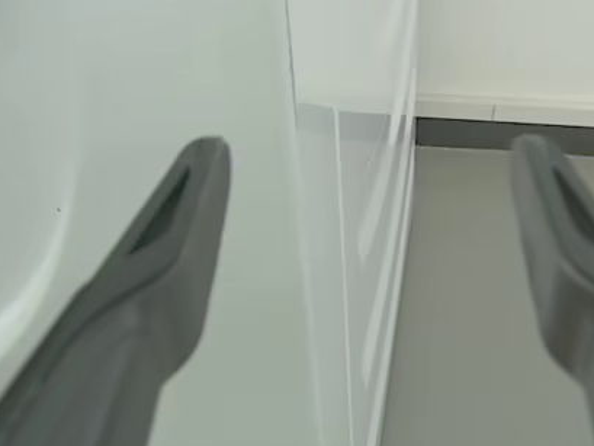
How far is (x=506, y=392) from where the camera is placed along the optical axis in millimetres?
640

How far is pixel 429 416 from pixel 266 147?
476 mm

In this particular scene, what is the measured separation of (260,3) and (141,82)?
0.046 m

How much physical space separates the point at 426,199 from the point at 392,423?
301mm

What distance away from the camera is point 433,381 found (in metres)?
0.659

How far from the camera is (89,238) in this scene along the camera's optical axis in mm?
255

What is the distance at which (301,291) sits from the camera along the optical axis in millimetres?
254

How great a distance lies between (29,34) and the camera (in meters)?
0.228

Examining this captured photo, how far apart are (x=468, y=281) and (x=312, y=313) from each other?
1.682 feet

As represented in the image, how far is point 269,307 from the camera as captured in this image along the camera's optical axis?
10.31 inches

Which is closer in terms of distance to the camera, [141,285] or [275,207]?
[141,285]

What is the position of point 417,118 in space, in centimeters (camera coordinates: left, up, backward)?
(-15.4, 13.4, -89.7)

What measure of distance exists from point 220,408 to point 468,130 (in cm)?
66.3

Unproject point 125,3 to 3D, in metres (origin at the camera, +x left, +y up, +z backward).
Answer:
(0.046, 0.059, -0.191)

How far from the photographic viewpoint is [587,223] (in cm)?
8.9

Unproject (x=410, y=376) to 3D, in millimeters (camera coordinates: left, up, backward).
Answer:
(-104, -138, -667)

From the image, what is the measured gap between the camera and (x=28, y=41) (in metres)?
0.230

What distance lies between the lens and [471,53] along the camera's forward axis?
825 mm
